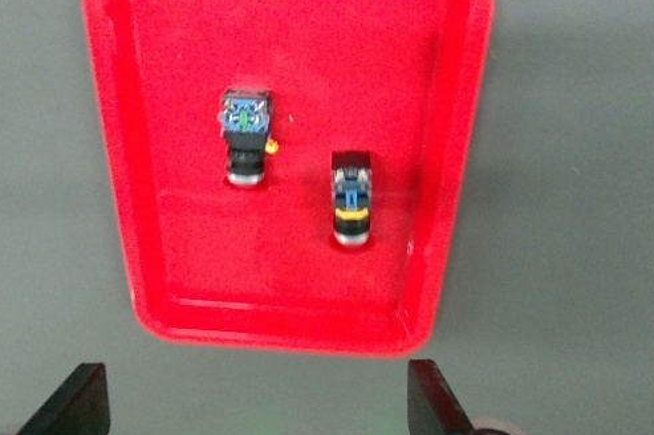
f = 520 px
- Which way and how far, horizontally and vertically, to line the fingers up with the red tray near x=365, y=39 (mm)?
- 61 millimeters to the right, 158 millimeters up
- Tool tip moves 90 millimeters along its heading. Still short of the red tray afterwards? Return a boolean.
- true
